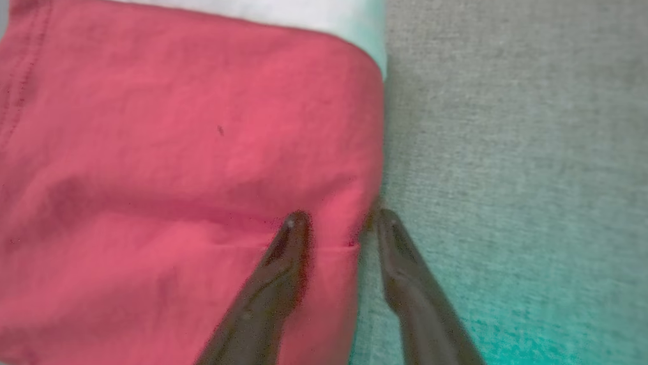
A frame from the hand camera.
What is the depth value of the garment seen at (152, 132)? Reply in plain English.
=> The garment seen at (152, 132) appears at a camera distance of 4.3 inches.
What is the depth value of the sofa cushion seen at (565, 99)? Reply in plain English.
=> The sofa cushion seen at (565, 99) appears at a camera distance of 3.6 inches.
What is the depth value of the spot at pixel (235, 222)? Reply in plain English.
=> The spot at pixel (235, 222) appears at a camera distance of 4.0 inches.
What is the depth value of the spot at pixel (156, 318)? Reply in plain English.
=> The spot at pixel (156, 318) appears at a camera distance of 4.1 inches.
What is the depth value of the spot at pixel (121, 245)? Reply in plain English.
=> The spot at pixel (121, 245) appears at a camera distance of 4.2 inches.
